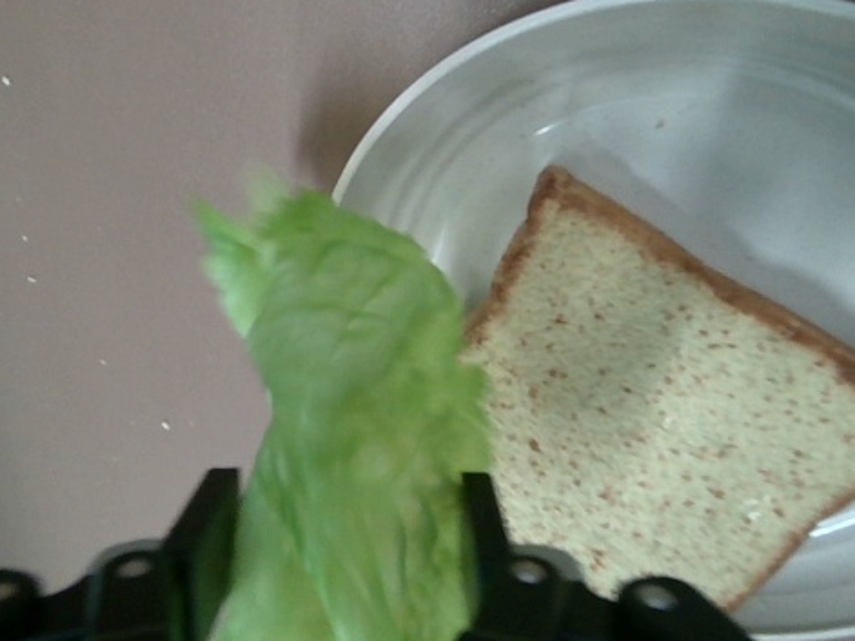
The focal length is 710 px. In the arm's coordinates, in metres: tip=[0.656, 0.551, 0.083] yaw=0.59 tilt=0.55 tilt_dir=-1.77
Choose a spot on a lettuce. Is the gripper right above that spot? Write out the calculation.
Lettuce: at (347, 594)
Where the gripper would land: (352, 509)
Offset right in the picture ≈ 0.014 m
Offset up in the picture ≈ 0.015 m (as if seen from straight overhead; perspective puts the point's pixel below the landing spot)
Picture right, in the arm's axes = (cos(yaw), sin(yaw)) = (cos(0.59), sin(0.59)) = (0.831, 0.556)
Picture up, in the arm's axes = (-sin(yaw), cos(yaw)) = (-0.556, 0.831)
Move = offset right · picture right + offset up · picture up = 0.014 · (0.831, 0.556) + 0.015 · (-0.556, 0.831) = (0.003, 0.020) m
Goal = tip + move = (0.656, 0.551) + (0.003, 0.020) = (0.659, 0.571) m
Distance to move = √(0.003² + 0.020²) = 0.02022 m
Lined up (within 0.02 m)? 0.02022 ≥ 0.02, so no
